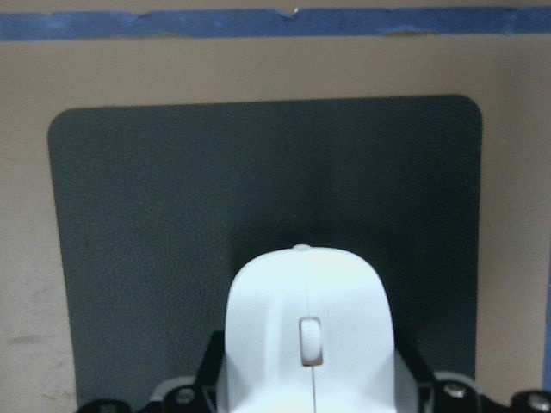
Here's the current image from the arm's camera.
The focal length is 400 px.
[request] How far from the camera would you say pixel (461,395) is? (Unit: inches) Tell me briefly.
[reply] Maybe 4.1 inches.
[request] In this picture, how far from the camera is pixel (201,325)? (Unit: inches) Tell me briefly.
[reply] Roughly 6.4 inches from the viewpoint.
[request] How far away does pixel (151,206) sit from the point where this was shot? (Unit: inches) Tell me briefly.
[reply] The depth is 6.1 inches.
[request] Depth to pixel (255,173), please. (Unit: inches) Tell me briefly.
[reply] Depth: 6.1 inches.
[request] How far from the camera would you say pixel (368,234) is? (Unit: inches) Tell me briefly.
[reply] Maybe 6.3 inches.
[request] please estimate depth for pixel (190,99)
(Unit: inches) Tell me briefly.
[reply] Maybe 6.0 inches.
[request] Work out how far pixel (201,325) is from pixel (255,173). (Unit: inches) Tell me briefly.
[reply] Just about 2.6 inches.
